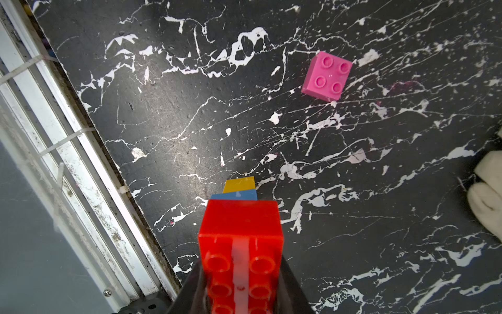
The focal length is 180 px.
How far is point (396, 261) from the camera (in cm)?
22.1
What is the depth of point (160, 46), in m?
0.174
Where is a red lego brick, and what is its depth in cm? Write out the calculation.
Location: (241, 239)
Edges: (201, 256), (281, 256)
Apparent size = 281 - 201 = 80 px
Real size ~ 2.9 cm
Depth = focal length * real size / apparent size = 180 * 2.9 / 80 = 6.5 cm
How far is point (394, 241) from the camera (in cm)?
21.6
